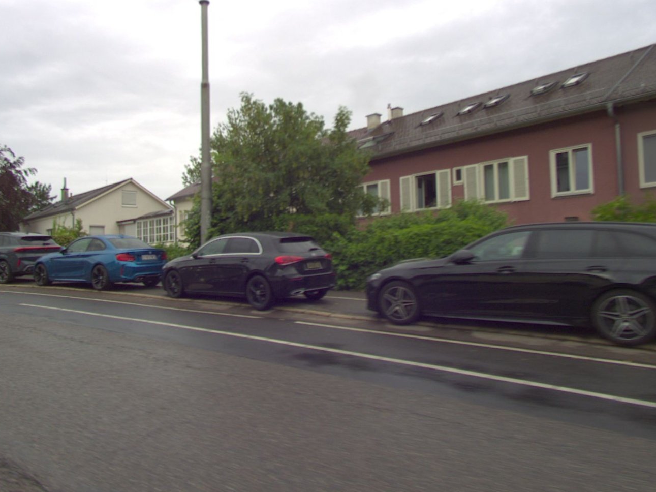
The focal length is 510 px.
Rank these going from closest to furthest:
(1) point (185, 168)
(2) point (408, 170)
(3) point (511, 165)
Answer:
(3) point (511, 165), (2) point (408, 170), (1) point (185, 168)

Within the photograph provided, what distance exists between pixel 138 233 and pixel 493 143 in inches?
1092

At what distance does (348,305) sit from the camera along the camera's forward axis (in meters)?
9.93

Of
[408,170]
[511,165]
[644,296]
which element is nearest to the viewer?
[644,296]

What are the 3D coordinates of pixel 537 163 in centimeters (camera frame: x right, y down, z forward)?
(668, -257, 1697)

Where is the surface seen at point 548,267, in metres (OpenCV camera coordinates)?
(2.72, 0.25, 6.64)

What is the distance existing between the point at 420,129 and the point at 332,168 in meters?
8.71

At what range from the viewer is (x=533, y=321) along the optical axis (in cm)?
675

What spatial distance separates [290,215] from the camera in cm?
1395

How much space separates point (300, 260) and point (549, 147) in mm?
11084

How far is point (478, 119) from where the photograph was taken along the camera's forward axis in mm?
19565

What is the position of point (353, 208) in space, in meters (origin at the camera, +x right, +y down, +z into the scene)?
(0.73, -1.07, 14.80)

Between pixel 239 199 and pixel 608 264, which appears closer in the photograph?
pixel 608 264

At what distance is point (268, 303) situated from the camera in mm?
9229

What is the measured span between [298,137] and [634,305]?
30.7 feet

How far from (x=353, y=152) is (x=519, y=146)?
6304mm

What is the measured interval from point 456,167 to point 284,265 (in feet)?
38.6

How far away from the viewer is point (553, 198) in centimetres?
1665

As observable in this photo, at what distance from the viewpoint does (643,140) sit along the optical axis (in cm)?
1490

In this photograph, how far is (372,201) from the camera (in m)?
16.4

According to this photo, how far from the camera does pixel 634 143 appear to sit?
15075mm

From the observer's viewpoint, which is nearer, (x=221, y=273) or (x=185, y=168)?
(x=221, y=273)

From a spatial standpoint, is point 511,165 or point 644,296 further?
point 511,165
